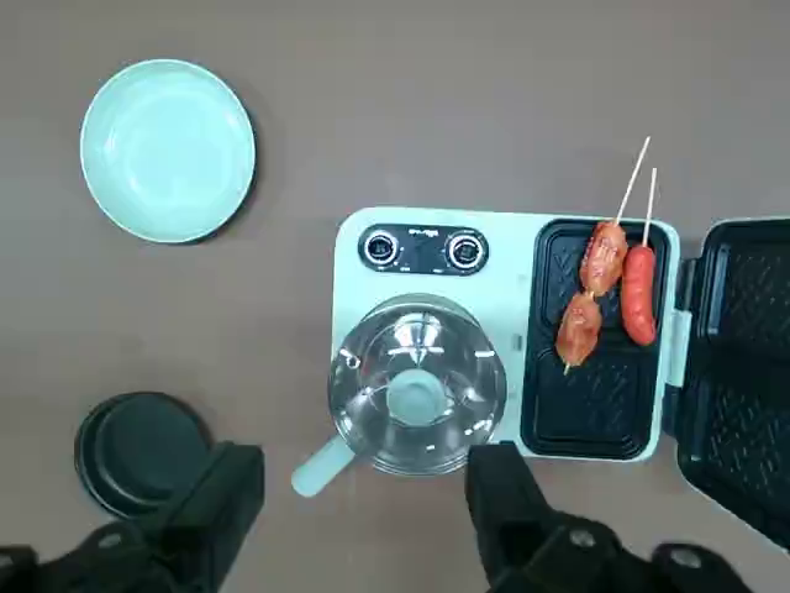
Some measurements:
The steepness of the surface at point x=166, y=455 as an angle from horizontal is 4 degrees.
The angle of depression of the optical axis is 84 degrees.
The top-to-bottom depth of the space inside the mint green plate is 1.6 centimeters.
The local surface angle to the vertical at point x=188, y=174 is 89 degrees.
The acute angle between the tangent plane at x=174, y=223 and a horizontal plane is 20 degrees.
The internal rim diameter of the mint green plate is 18.4 centimeters.
